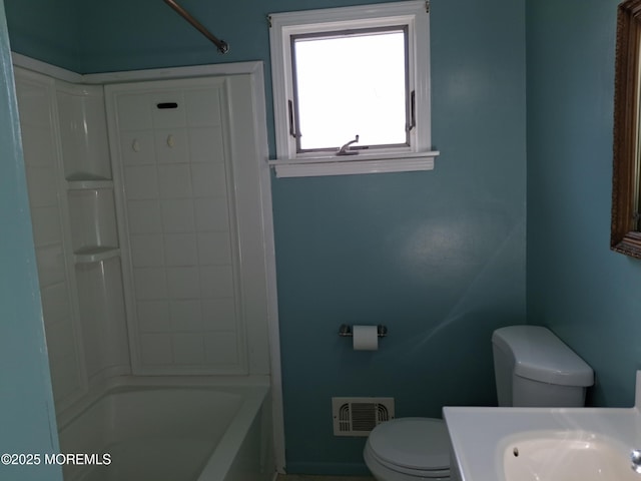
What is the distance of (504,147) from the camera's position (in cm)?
207

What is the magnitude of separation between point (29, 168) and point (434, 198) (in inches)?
70.2

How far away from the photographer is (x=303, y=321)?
7.50 feet

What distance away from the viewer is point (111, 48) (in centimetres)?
225

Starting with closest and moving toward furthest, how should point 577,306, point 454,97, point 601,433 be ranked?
1. point 601,433
2. point 577,306
3. point 454,97

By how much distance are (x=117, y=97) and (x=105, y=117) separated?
12 centimetres

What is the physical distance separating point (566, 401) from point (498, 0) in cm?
166

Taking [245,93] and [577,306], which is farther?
[245,93]

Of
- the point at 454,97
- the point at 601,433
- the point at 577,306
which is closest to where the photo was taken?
the point at 601,433

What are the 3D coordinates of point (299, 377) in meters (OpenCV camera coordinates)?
(-0.10, 0.70, 2.32)

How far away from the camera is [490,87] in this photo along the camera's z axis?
2.05m

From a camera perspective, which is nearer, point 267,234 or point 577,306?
point 577,306

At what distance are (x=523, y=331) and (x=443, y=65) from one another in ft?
3.96

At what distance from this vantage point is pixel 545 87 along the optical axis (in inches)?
70.7

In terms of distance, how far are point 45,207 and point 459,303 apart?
1943mm

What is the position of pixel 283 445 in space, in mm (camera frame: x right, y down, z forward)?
(-189, 1059, 2355)

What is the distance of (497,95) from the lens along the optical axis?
6.73 feet

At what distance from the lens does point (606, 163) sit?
131 cm

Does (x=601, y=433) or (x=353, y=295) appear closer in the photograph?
(x=601, y=433)

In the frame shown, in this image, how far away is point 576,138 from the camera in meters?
1.51

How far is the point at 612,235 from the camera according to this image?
4.09 ft

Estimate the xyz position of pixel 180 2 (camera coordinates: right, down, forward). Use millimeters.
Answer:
(-669, -1139, 2182)

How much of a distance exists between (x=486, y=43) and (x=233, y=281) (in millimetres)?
1626
